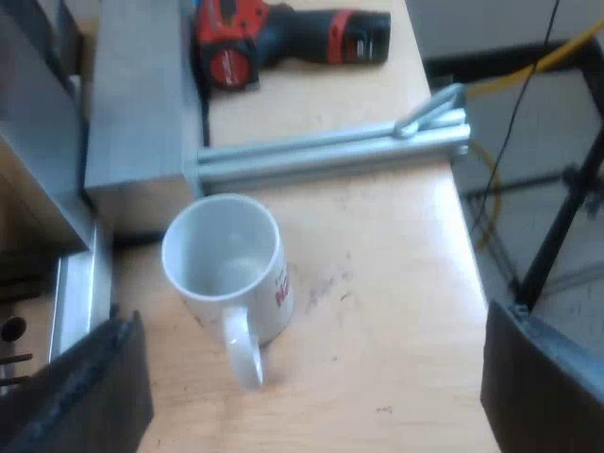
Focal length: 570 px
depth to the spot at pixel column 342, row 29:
557 mm
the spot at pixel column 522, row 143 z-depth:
1497 mm
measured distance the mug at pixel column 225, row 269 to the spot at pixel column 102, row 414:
372 mm
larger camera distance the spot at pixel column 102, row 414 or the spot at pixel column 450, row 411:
the spot at pixel column 450, row 411
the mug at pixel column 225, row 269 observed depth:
457 mm
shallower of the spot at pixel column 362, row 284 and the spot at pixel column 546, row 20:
the spot at pixel column 362, row 284
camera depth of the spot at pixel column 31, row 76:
403 mm
